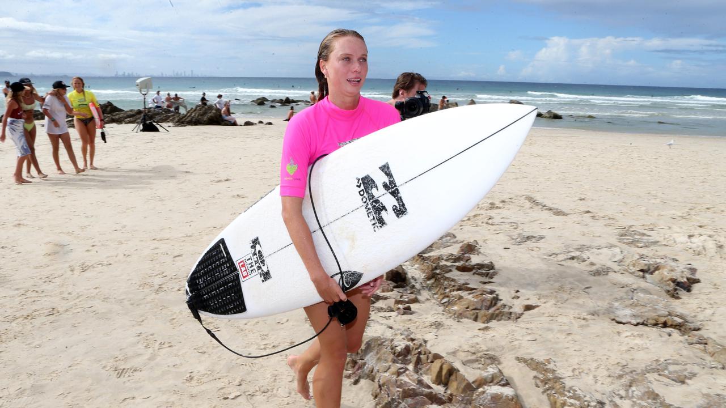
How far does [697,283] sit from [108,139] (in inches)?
484

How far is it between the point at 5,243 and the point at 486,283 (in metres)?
4.50

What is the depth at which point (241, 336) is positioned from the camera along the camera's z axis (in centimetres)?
301

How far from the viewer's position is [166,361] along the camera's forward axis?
273 centimetres

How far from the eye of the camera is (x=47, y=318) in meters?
3.18

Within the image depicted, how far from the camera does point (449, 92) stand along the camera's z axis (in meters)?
61.2

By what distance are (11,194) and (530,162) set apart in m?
8.19

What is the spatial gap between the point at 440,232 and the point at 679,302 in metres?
2.25

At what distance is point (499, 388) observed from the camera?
90.4 inches

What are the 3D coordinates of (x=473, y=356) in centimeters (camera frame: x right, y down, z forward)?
(62, 85, 267)

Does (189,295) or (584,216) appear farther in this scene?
(584,216)

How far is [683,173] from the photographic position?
7.92m

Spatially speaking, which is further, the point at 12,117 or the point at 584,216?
the point at 12,117

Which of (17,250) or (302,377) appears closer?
(302,377)

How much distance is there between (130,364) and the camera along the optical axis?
269 centimetres

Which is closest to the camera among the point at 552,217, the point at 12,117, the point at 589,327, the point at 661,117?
the point at 589,327

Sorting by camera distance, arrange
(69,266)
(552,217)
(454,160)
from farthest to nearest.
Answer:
1. (552,217)
2. (69,266)
3. (454,160)

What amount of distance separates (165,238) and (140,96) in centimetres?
4312

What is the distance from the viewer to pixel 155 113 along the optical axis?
57.2ft

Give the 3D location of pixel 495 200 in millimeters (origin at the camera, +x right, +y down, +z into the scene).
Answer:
(1656, -46, 5949)

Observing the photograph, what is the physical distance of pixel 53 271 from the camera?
3.94 m

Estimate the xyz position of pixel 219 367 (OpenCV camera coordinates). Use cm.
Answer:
(-81, 92, 269)

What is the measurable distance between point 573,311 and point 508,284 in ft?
1.73
